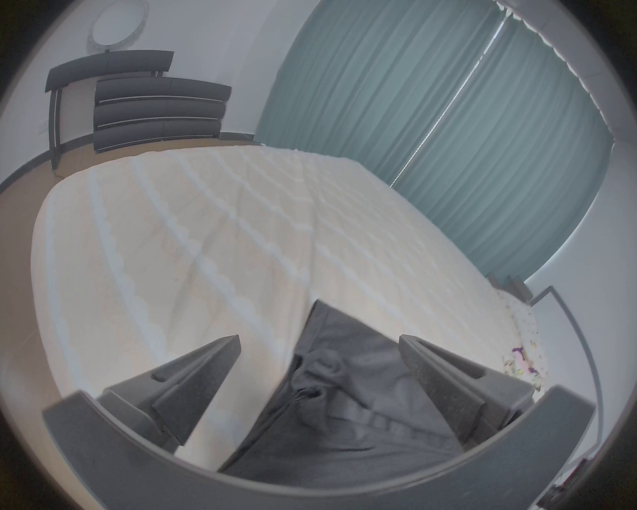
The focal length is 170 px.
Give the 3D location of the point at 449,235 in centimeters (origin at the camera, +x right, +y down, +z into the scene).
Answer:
(119.9, -18.0, 132.6)

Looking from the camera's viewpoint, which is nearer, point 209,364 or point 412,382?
point 209,364

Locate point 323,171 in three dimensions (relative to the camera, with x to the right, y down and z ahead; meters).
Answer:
(0.020, -0.291, 0.565)

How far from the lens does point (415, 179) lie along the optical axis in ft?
4.172

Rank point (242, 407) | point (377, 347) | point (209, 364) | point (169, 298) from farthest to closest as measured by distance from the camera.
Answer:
point (377, 347) > point (169, 298) > point (242, 407) > point (209, 364)

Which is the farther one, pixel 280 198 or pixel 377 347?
pixel 280 198

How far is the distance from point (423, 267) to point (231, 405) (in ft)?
1.574

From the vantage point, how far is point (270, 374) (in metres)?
0.122

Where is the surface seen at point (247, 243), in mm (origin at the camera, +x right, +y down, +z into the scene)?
(-86, -14, 203)

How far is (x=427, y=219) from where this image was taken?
1017mm

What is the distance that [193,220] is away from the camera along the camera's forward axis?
7.22 inches

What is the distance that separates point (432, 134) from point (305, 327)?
1.647 m

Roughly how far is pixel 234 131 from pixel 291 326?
2.277 m

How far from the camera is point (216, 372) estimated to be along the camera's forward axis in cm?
6.6

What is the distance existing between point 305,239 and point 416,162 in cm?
147.4

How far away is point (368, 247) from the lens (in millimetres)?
334

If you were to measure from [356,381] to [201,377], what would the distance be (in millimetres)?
141

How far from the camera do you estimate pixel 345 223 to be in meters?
0.358

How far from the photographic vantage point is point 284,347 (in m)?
0.143

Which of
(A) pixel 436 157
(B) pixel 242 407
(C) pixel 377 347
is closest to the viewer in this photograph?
(B) pixel 242 407

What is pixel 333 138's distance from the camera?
1.463 m

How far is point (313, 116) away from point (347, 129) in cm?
40.6

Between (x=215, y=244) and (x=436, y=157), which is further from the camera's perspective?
(x=436, y=157)
